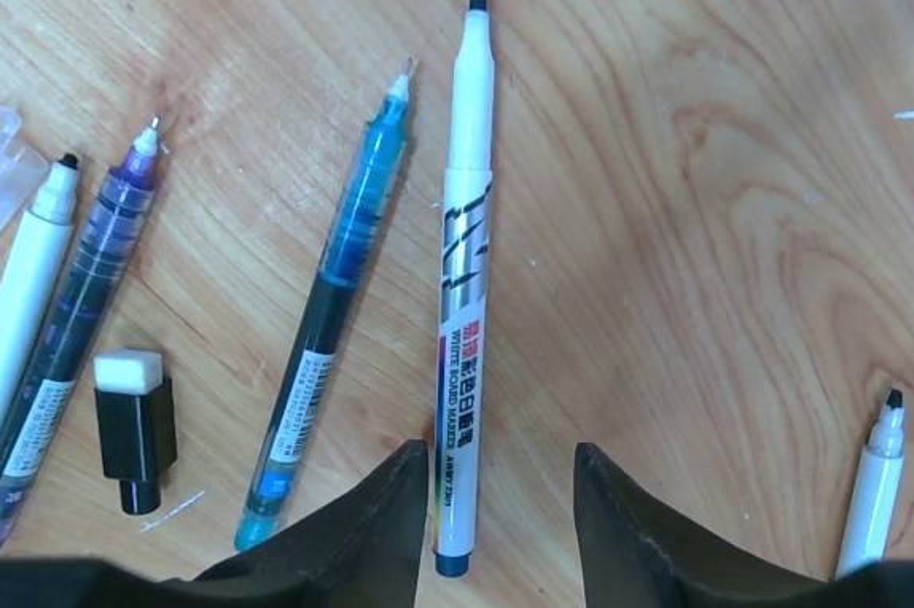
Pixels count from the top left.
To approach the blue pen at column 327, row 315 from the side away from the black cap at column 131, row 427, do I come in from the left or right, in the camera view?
right

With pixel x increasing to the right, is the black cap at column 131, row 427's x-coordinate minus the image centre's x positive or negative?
negative

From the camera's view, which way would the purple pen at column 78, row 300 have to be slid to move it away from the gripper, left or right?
left

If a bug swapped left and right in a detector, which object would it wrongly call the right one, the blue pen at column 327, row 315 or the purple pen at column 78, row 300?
the purple pen

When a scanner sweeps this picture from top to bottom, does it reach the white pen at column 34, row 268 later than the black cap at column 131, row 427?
no

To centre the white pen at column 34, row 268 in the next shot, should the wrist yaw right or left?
left

